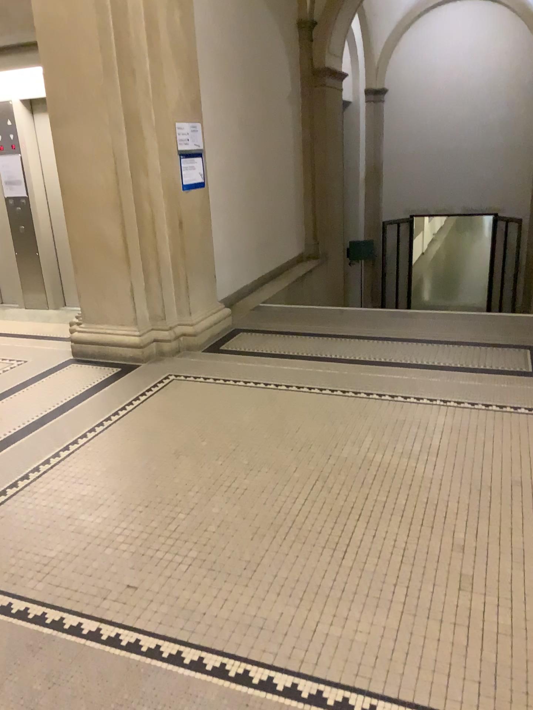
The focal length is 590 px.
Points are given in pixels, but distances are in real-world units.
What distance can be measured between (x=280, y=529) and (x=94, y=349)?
293 cm

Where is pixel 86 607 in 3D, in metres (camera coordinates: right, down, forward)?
(-0.66, 0.97, 2.19)

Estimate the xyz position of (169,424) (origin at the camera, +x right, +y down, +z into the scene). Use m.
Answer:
(-0.59, 0.48, 3.65)

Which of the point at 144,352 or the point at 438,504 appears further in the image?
the point at 144,352

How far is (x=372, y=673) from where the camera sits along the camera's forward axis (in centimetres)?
184

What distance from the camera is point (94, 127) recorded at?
4.35 metres

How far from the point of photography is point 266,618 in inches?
82.0

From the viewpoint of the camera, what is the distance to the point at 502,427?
3.38 m

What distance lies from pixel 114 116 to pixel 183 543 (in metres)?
3.21

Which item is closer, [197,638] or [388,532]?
[197,638]

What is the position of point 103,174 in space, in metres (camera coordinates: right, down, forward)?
(-1.22, -1.30, 4.45)

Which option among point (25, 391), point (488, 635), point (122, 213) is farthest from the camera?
point (122, 213)

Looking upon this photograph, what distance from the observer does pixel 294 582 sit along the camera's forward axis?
2248 millimetres

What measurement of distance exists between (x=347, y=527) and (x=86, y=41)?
372cm

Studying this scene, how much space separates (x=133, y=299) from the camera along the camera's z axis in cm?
486

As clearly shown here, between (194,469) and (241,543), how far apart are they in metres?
0.70

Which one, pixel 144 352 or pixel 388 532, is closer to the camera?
pixel 388 532

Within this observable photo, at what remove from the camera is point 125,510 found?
277 cm

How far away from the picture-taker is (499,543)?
2396 mm

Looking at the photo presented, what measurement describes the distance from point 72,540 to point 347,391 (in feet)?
6.73

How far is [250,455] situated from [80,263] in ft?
8.05

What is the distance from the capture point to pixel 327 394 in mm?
3961

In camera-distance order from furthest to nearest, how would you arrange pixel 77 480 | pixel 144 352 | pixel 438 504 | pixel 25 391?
pixel 144 352
pixel 25 391
pixel 77 480
pixel 438 504
